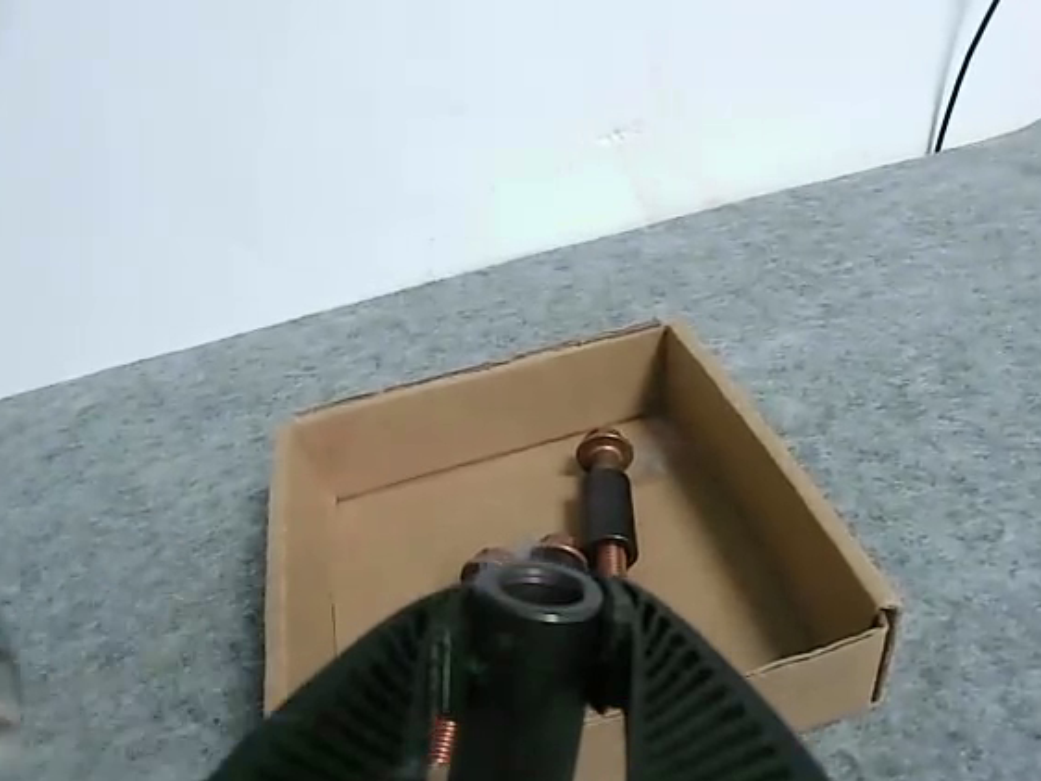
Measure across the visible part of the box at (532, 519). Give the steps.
Real span ≈ 16.7 cm
Opposite edges: (271, 510), (847, 530)
Span in pixels = √((847 − 271)² + (530 − 510)²) = 576 px
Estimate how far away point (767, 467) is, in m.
0.250
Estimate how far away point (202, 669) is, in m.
0.261
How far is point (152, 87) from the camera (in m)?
0.367
